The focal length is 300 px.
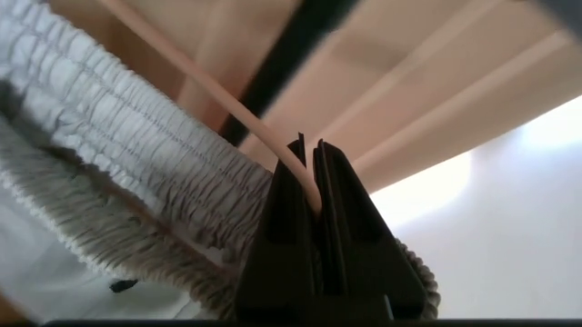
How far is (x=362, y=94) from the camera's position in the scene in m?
0.638

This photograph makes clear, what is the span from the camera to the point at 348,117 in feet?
2.334

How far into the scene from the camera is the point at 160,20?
47.3 cm

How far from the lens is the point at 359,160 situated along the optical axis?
2.905ft

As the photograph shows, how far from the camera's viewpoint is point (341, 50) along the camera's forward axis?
1.792 ft
